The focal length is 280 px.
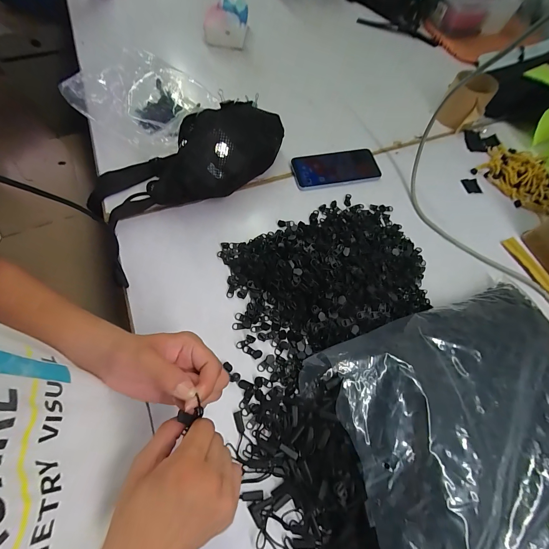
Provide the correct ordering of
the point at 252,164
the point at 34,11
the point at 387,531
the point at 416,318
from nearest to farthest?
the point at 387,531
the point at 416,318
the point at 252,164
the point at 34,11

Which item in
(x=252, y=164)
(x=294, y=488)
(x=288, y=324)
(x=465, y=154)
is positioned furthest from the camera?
(x=465, y=154)

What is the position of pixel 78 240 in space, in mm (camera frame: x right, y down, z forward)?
(-990, -173, 1391)

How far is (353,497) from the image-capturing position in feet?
0.934

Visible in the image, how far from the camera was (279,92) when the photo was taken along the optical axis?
71.0cm

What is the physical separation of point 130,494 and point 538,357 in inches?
17.53

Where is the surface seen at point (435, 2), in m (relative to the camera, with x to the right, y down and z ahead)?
(0.438, -0.742, 0.751)

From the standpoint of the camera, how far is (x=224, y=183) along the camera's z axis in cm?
43.9

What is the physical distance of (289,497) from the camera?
1.029 feet

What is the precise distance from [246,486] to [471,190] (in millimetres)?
623

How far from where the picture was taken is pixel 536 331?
1.131ft

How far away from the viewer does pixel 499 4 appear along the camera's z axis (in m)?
0.689

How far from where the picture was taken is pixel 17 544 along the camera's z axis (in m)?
0.159

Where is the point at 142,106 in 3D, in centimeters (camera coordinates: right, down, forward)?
(-26.8, -34.2, 56.1)

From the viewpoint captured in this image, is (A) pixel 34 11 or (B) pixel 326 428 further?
(A) pixel 34 11

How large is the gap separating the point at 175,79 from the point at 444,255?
0.614 meters

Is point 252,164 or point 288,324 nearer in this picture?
point 288,324

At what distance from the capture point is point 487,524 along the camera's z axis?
248 mm

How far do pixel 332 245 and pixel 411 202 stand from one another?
204 mm

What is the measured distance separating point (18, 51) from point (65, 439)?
5.824ft

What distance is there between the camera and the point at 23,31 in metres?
1.170

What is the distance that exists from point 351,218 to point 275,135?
7.48 inches
